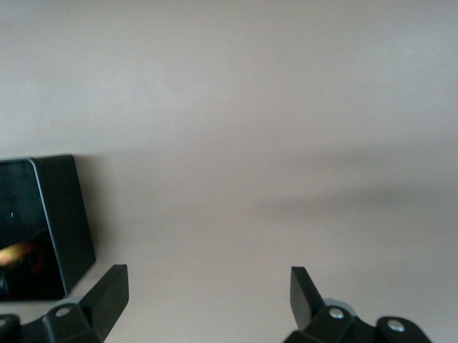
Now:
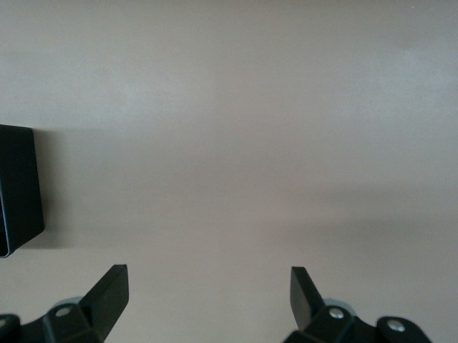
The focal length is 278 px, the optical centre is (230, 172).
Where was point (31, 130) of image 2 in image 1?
[72, 156]
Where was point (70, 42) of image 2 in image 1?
[104, 53]
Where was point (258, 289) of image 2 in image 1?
hidden
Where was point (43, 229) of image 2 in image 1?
[94, 261]
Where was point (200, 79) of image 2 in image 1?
[257, 81]
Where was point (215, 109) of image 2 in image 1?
[278, 115]
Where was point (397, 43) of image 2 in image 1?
out of view
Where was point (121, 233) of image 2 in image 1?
[179, 261]
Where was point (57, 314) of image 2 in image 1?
on the gripper
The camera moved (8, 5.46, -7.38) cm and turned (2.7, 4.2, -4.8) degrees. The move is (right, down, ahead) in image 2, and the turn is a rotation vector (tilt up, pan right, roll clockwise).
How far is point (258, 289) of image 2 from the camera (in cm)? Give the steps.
In image 1: hidden, so can't triangulate
Depth ≈ 58.8 cm
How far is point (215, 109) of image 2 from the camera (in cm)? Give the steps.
In image 1: (278, 115)
Lens distortion: small
Without the rotation = (278, 115) rotated by (-2.7, -4.2, 4.8) degrees = (261, 132)
Shift in x = 261 − 215 = 46 px
Pixels from centre = 261 − 230 = 31 px
Depth = (focal length × move right − pixels from centre × move ahead) / shift = (278 × 8 − 31 × (-7.38)) / 46 = (2224 − (-228.78)) / 46 = 2452.78 / 46 = 53.3 cm
